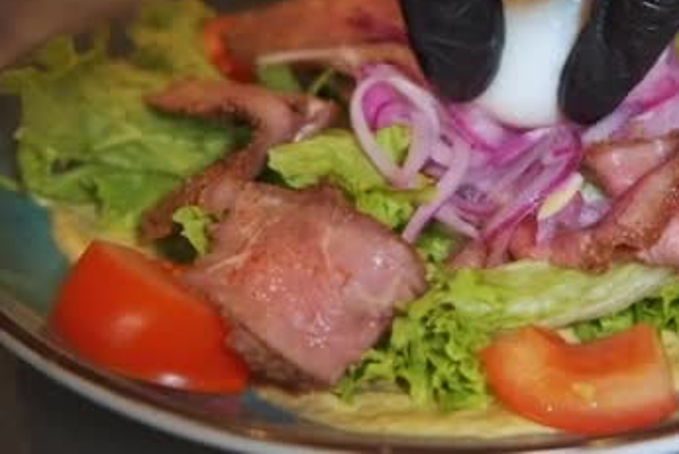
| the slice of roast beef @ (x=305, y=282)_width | 51 mm |
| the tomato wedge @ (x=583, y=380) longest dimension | 46 mm |
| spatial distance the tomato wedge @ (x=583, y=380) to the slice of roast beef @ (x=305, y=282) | 74 mm |
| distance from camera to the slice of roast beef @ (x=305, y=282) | 604 mm |
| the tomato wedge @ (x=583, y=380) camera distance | 592 mm |
